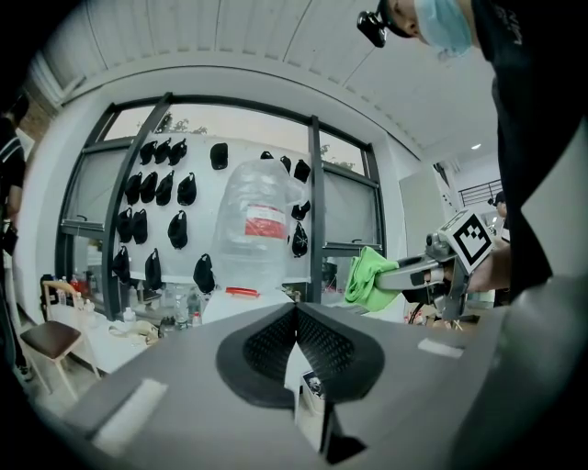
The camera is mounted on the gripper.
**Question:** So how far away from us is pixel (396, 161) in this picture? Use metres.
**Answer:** It's roughly 1.441 metres from the lens.

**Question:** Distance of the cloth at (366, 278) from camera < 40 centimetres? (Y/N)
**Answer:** Y

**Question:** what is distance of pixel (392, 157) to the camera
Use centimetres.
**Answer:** Pixel (392, 157) sits about 142.0 centimetres away.

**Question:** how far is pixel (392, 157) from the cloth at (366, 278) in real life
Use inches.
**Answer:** Close to 78.0 inches.

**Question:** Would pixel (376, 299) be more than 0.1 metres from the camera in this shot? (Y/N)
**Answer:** Y

